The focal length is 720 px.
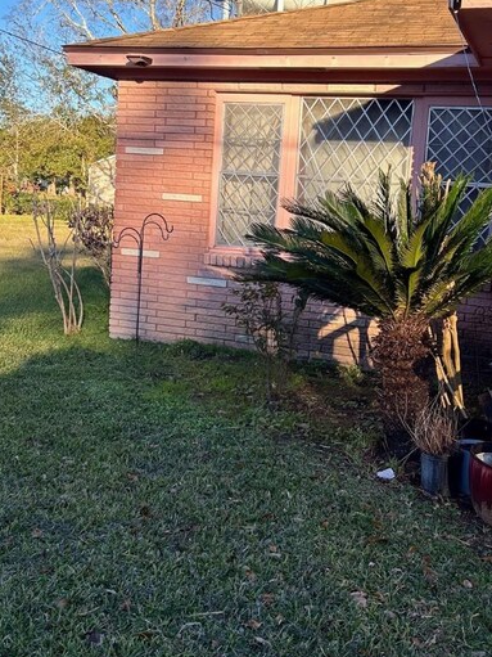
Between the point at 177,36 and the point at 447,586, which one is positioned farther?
the point at 177,36

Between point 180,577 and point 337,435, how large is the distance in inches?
90.6

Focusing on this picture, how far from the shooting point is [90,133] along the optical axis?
80.9 ft

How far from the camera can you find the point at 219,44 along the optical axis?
281 inches

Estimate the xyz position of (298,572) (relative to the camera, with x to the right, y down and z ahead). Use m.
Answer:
(0.25, 1.13, 3.44)

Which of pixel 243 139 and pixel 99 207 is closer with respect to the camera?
pixel 243 139

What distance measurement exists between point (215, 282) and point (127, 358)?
48.5 inches

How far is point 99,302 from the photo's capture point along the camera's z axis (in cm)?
1073

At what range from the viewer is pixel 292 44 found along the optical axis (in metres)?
6.83

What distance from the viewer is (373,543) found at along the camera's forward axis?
3766 millimetres

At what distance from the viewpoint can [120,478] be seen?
442 cm

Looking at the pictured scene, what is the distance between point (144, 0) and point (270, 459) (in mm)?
23083

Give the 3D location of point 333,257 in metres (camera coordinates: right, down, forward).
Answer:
(0.58, -0.47, 4.71)

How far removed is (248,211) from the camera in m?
7.64

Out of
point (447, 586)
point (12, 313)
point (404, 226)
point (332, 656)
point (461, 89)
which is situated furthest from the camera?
point (12, 313)

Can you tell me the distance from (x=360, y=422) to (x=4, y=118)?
83.2ft

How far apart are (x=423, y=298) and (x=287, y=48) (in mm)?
3347

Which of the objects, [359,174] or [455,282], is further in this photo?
[359,174]

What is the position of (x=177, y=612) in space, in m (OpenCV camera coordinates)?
(-0.28, 1.17, 3.07)

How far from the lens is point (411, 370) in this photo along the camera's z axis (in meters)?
4.72

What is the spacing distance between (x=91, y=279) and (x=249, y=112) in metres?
7.00

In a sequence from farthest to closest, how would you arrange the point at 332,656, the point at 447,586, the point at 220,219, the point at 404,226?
1. the point at 220,219
2. the point at 404,226
3. the point at 447,586
4. the point at 332,656

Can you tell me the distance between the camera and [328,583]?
3359 mm
